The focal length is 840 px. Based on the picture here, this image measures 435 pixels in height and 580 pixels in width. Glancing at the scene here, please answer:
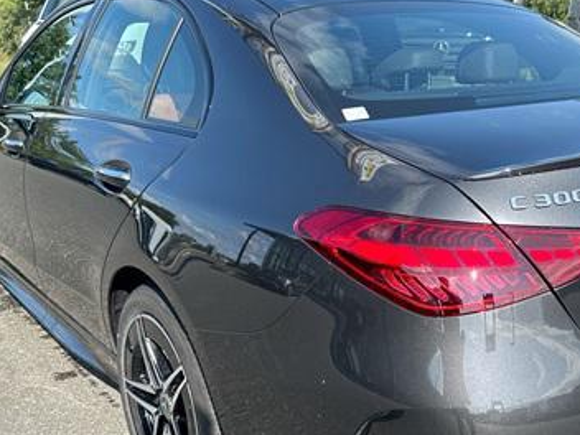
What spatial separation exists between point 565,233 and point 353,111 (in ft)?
2.30

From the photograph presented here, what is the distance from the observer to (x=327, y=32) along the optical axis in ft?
8.66

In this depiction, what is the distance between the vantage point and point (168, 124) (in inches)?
105

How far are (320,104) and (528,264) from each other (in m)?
0.76

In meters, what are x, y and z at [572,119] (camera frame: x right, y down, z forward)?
(0.73, -0.25, 2.13)

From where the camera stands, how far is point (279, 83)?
2.32m

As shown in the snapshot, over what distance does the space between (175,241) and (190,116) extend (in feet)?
1.35

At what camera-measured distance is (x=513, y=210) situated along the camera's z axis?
5.72ft

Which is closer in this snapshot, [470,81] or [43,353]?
[470,81]

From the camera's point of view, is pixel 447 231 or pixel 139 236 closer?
pixel 447 231

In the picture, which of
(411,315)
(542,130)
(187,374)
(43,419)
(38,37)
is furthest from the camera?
(38,37)

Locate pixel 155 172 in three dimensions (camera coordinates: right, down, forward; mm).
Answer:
(-394, -132, 2560)

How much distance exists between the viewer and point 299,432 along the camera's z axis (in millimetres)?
1995

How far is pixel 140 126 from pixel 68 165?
1.58ft

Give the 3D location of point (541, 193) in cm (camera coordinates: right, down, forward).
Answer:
(54, -5, 177)

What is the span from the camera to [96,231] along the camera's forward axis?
9.48 feet

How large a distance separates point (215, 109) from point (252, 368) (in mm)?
773

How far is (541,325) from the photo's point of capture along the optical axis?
1.73 meters

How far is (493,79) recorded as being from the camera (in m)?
2.61

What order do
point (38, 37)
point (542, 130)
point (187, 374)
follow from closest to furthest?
point (542, 130), point (187, 374), point (38, 37)

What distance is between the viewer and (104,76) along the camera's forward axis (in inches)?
127

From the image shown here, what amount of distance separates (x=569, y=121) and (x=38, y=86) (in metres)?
2.51

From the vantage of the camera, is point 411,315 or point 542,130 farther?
point 542,130
